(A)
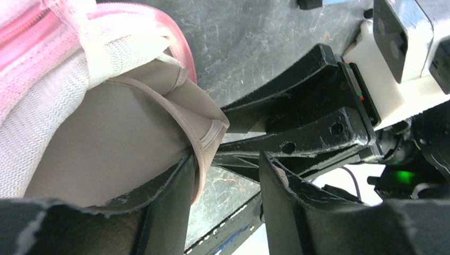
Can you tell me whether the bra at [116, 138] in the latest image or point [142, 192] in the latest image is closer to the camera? Point [142, 192] in the latest image.
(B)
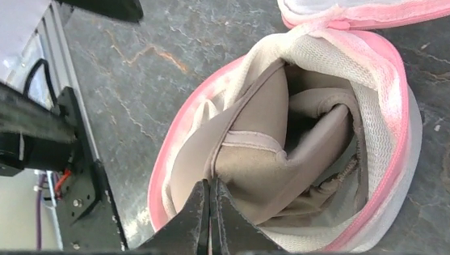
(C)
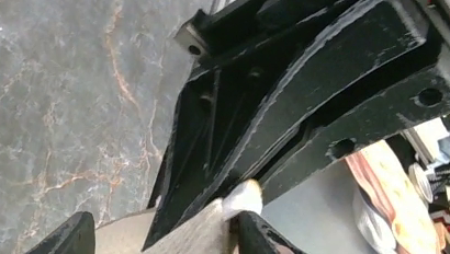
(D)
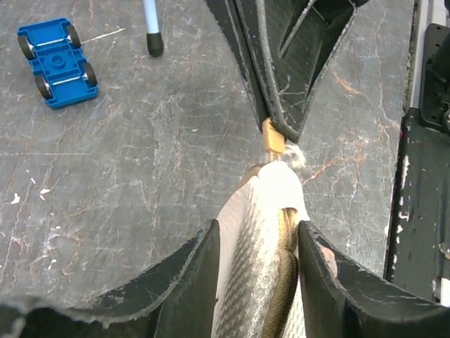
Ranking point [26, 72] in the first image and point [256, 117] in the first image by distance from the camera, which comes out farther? Point [256, 117] in the first image, it's more distant.
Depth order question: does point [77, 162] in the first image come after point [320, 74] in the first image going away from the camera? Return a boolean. False
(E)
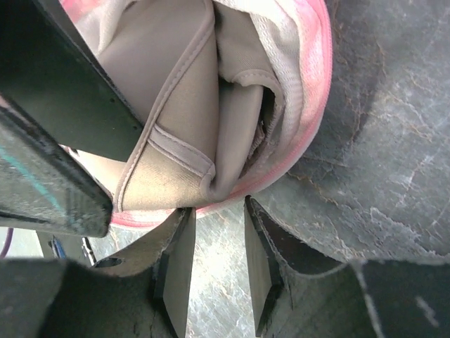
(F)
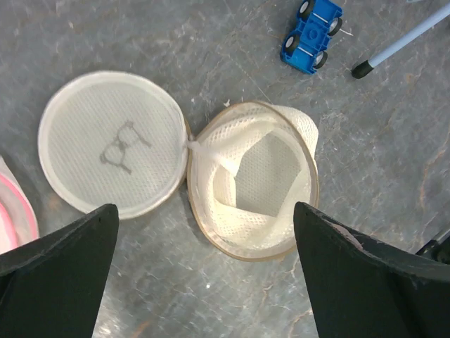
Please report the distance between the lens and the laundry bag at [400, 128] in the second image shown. It's about 13.2 centimeters away.
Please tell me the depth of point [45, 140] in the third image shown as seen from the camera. Point [45, 140] in the third image shown sits about 36.4 centimeters away.
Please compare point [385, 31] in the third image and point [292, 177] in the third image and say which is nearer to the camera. That's point [385, 31] in the third image.
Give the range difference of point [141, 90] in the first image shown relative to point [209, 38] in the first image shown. Around -8.0 centimeters, I think.
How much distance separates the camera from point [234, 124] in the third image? Estimated at 19.0 centimeters.
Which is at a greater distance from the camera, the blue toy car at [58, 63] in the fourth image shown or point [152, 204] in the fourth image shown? The blue toy car at [58, 63] in the fourth image shown, it's more distant.
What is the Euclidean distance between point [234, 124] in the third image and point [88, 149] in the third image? The distance is about 24.1 centimeters.
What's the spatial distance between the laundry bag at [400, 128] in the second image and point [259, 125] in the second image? Approximately 5.4 centimeters.
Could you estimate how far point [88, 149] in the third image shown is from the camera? Roughly 39.7 centimeters from the viewpoint.
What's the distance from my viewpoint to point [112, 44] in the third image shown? Point [112, 44] in the third image shown sits about 48.4 centimeters away.
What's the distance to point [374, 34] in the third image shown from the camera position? Roughly 15.3 centimeters.
